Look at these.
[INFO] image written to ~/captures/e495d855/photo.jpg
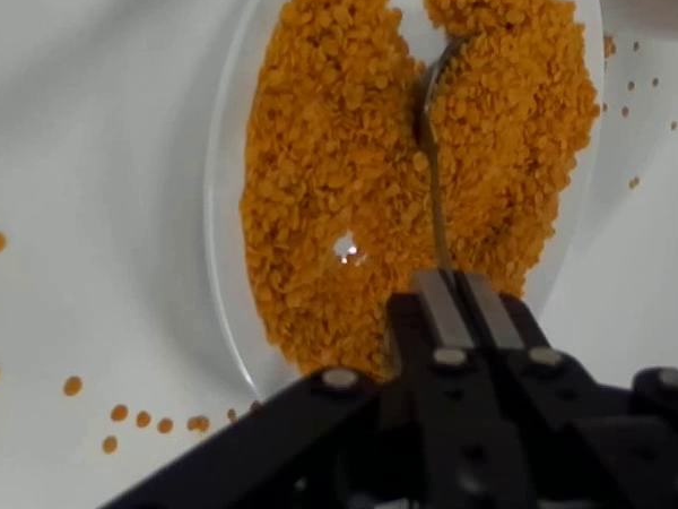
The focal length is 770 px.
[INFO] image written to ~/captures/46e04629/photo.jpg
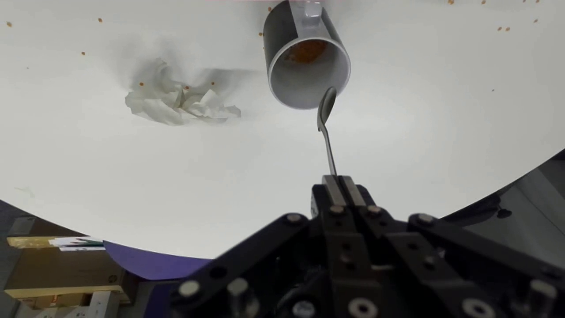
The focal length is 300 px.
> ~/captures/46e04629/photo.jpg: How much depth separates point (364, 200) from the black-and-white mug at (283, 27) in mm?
173 millimetres
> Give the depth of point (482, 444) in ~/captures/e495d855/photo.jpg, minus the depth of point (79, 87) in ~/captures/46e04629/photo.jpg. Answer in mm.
-309 millimetres
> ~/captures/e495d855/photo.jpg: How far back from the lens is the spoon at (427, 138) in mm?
236 millimetres
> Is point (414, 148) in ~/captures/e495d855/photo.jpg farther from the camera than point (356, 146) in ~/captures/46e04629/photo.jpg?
Nope
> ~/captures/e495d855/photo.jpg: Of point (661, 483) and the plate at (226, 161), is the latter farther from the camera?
Yep
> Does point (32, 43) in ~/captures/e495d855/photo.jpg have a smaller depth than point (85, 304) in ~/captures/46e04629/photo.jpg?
Yep
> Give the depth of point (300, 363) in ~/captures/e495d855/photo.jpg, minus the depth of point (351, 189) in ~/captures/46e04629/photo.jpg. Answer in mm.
78 millimetres
